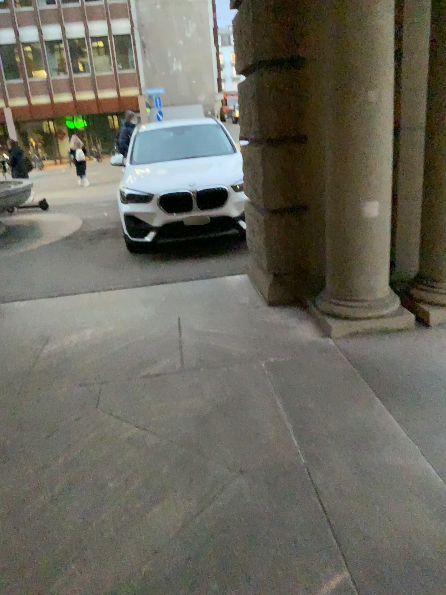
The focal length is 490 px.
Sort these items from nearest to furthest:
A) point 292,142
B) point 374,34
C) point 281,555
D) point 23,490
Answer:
point 281,555, point 23,490, point 374,34, point 292,142

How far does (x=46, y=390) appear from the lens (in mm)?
2932

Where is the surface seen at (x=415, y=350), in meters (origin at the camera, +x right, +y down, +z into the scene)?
(1.19, 0.37, 3.04)

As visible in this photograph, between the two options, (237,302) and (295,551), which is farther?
(237,302)

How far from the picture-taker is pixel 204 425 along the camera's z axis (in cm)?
247

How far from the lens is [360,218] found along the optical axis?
323 cm

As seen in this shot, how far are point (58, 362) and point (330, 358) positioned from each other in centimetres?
177

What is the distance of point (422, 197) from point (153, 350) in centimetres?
217

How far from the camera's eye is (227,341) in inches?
133

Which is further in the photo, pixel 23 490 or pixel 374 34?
pixel 374 34

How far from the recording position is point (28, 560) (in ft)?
5.81

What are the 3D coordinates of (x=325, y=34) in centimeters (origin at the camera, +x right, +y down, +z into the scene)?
(67, -165, 320)

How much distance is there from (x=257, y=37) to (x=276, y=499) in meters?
3.04

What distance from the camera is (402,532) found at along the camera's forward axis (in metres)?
1.76

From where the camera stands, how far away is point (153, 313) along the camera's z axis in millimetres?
4004

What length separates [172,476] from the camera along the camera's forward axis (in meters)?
2.13

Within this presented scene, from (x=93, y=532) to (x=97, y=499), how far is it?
17 cm

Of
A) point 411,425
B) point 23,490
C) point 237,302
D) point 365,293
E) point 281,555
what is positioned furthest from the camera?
point 237,302

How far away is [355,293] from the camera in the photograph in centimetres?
340

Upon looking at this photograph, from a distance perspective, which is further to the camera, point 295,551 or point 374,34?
point 374,34

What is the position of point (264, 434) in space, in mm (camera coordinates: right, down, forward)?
(204, 684, 2359)

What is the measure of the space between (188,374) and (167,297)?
57.8 inches

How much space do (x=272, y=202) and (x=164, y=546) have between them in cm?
261
